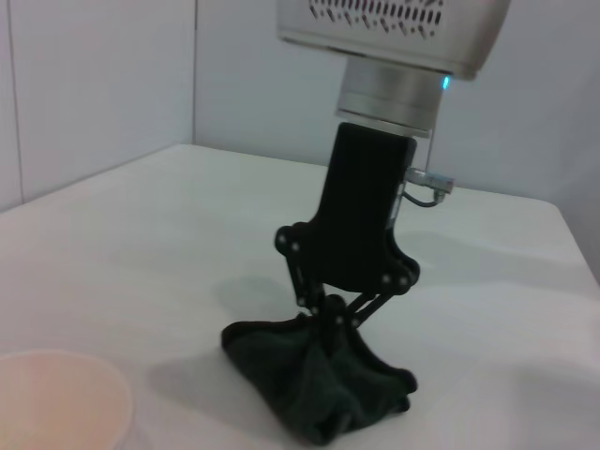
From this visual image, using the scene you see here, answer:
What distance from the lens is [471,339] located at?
448mm

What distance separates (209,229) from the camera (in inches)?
23.85

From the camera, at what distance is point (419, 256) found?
596 millimetres

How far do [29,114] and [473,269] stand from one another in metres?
0.48

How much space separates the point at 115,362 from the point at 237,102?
0.62 meters

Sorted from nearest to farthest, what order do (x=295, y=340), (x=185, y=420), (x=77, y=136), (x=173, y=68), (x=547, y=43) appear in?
(x=185, y=420) → (x=295, y=340) → (x=77, y=136) → (x=547, y=43) → (x=173, y=68)

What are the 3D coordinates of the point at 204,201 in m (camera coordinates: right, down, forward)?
(-0.108, -0.033, 0.691)

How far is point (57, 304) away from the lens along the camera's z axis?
0.43m

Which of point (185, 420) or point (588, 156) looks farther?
point (588, 156)

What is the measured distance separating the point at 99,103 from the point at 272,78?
0.29 metres

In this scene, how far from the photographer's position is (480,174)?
33.34 inches

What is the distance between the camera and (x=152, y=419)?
12.91 inches

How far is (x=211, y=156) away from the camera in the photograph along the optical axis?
0.89 metres

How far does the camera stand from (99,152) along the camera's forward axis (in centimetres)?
73.1

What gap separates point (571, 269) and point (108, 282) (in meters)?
0.46

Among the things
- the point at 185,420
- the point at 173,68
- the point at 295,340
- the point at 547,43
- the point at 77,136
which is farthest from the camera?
the point at 173,68

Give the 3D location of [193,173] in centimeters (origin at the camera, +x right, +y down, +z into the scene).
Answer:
(-13.9, -7.5, 79.3)

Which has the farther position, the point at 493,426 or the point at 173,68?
the point at 173,68

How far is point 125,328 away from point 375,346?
0.18 meters

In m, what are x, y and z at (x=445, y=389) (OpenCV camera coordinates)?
(0.102, 0.108, 0.384)

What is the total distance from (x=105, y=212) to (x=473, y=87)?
1.721ft

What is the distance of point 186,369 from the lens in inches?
14.77

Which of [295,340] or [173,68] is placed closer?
[295,340]
